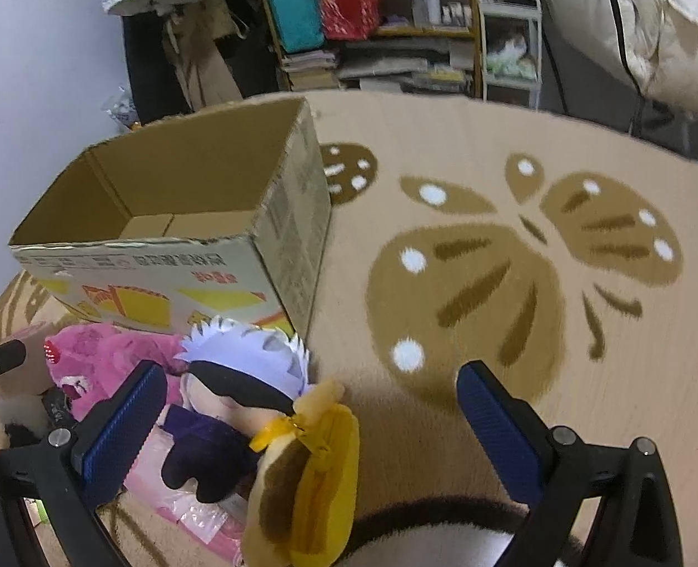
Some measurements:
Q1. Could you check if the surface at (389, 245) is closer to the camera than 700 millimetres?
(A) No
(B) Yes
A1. B

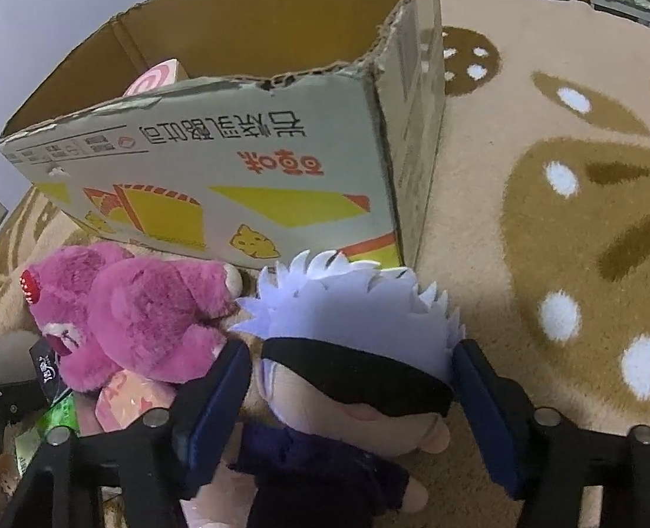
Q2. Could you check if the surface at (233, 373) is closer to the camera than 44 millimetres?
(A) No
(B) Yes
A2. A

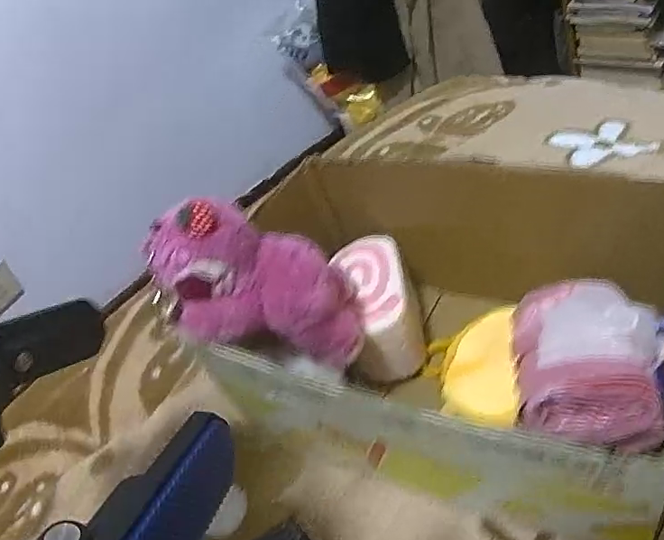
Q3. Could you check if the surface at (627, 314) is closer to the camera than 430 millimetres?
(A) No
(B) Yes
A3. B

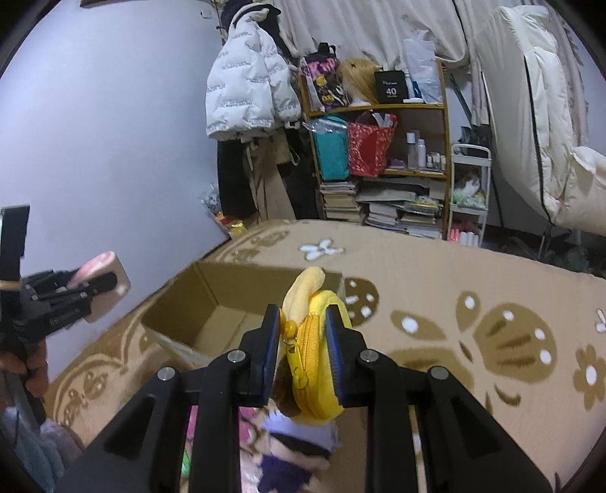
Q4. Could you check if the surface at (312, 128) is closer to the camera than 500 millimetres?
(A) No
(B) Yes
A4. A

